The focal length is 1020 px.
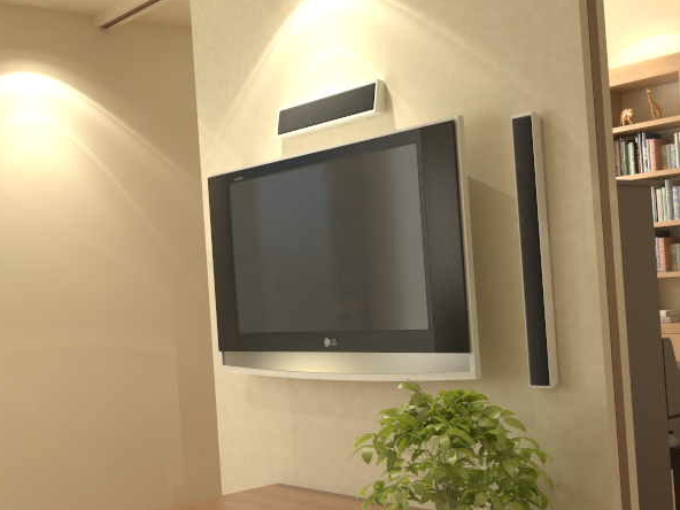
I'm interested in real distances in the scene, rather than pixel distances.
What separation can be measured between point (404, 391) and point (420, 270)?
46 centimetres

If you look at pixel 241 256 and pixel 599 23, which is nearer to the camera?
pixel 599 23

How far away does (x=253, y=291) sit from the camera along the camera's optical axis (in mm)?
3757

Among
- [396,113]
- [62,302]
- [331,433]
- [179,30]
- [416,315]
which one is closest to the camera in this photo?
[416,315]

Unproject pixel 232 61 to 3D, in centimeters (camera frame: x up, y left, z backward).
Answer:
(76, 42, -403)

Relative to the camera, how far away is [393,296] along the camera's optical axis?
124 inches

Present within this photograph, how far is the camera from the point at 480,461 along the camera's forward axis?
2.60 m

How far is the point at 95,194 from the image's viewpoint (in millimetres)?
4916

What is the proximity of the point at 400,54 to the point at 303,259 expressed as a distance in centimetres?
77

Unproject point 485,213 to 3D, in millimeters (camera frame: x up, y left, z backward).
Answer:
(124, -429, -2990)

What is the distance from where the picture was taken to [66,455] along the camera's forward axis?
473cm

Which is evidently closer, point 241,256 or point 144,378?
point 241,256

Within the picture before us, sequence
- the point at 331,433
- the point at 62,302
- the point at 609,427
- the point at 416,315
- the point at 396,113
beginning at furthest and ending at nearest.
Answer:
the point at 62,302
the point at 331,433
the point at 396,113
the point at 416,315
the point at 609,427

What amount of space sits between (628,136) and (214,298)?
10.9 ft

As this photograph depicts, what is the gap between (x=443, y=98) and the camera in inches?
122

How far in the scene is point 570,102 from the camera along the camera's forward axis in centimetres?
273

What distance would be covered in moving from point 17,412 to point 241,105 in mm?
1780

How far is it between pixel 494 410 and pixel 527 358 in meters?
0.22

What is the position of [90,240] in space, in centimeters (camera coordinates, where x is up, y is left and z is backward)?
(7, 118, -488)

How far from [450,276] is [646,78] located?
3.54 meters

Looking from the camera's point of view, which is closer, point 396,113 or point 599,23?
point 599,23

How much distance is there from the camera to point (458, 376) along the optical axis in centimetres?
295

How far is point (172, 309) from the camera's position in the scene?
5.13 meters
